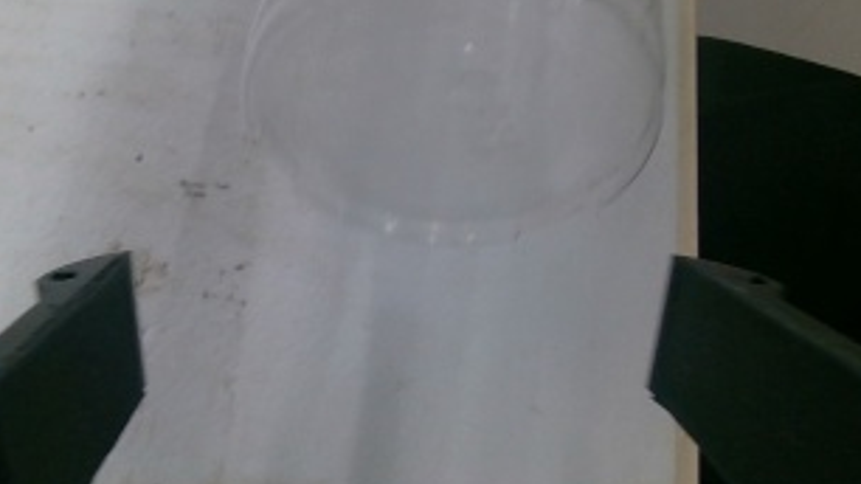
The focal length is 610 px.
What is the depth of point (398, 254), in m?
0.200
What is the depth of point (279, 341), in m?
0.193
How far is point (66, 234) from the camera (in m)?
0.196
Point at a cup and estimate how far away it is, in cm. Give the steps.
Position in the image: (454, 94)
Edges: (243, 84), (665, 84)
Apparent span = 665 - 243 = 422 px
Actual span ≈ 15.1 cm
Depth = focal length × actual span / apparent span = 610 × 15.1 / 422 = 21.8 cm
